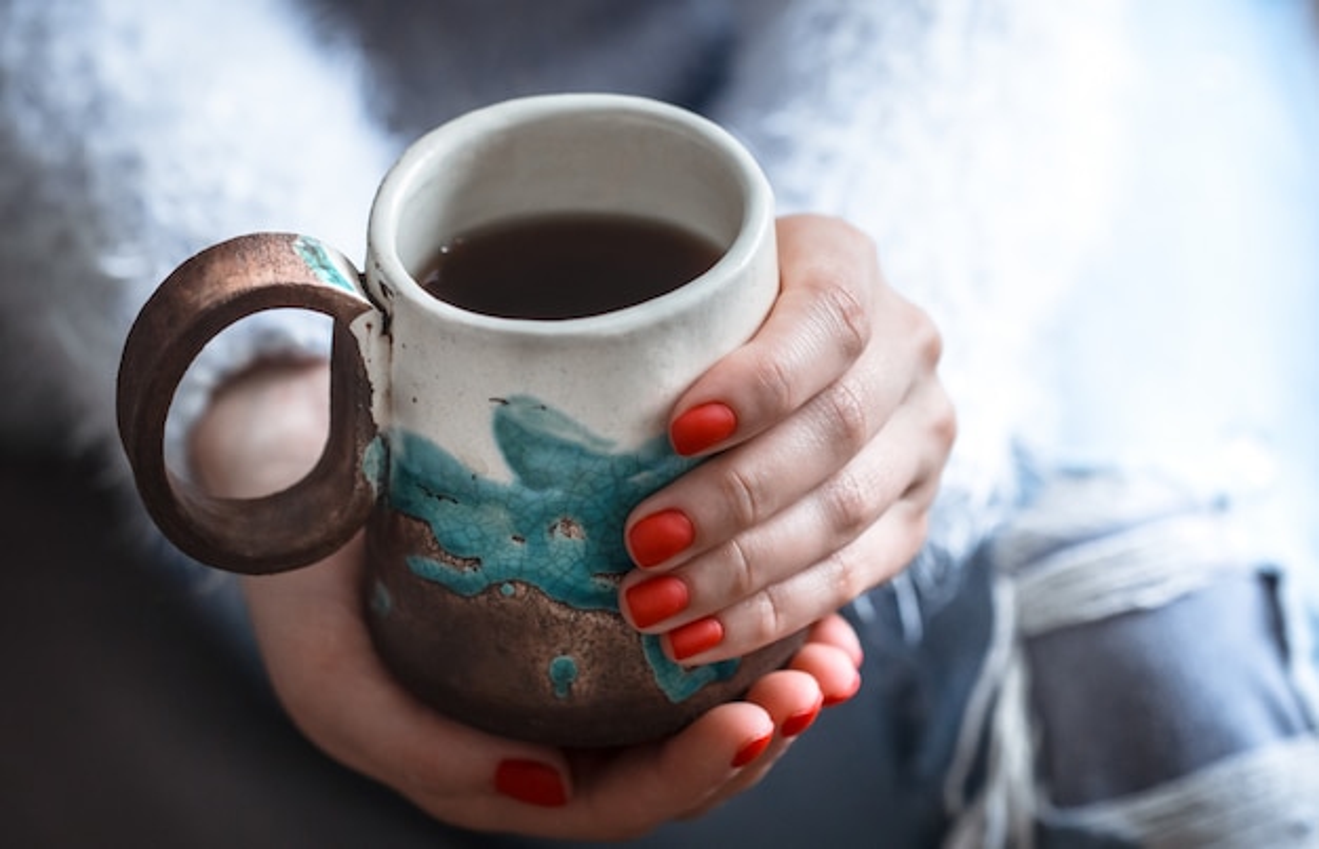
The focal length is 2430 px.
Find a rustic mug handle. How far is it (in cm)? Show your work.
Pixel: (173, 352)
Opposite edges: (237, 239), (262, 571)
Apparent size = sqrt((262 - 237)**2 + (571 - 239)**2) = 333 px
Real size ~ 6.7 cm
Depth = focal length * real size / apparent size = 2430 * 6.7 / 333 = 48.9 cm
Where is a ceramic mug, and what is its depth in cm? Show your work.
Pixel: (485, 418)
Opposite edges: (428, 702), (561, 95)
Apparent size = sqrt((561 - 428)**2 + (702 - 95)**2) = 621 px
Real size ~ 13.0 cm
Depth = focal length * real size / apparent size = 2430 * 13.0 / 621 = 50.9 cm
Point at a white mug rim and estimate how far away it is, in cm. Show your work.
Pixel: (536, 110)
Opposite edges: (371, 215), (772, 207)
Apparent size = sqrt((772 - 371)**2 + (215 - 207)**2) = 401 px
Real size ~ 8.4 cm
Depth = focal length * real size / apparent size = 2430 * 8.4 / 401 = 50.9 cm
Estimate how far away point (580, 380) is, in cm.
48.2
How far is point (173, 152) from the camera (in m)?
0.689
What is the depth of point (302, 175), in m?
0.698
